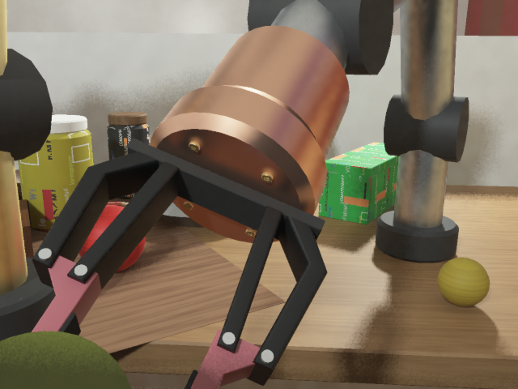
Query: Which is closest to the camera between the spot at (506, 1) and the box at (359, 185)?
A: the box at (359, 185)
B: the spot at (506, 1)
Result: A
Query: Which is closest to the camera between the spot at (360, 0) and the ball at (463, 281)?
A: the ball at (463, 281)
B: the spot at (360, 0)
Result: B
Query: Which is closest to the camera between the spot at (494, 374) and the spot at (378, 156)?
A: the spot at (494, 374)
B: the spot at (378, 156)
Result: A
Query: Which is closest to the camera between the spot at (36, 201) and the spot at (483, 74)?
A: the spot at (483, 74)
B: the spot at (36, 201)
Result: B
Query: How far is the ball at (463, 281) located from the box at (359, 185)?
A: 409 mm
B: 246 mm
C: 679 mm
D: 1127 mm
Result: B
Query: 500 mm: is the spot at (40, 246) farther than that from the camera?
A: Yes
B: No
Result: B
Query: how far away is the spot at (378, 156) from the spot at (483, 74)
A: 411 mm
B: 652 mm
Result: A
